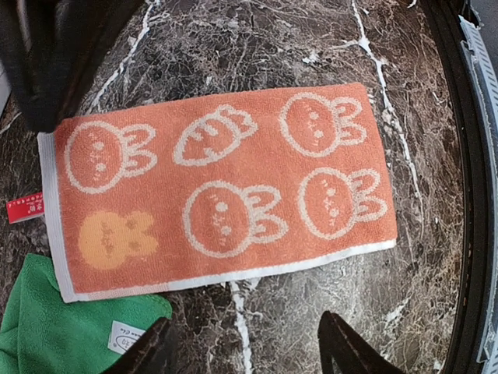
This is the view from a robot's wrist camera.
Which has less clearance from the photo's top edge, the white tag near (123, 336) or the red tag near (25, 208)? the red tag
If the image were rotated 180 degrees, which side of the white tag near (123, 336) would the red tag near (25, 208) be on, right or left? right
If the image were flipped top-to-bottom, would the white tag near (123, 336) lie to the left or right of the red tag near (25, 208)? right
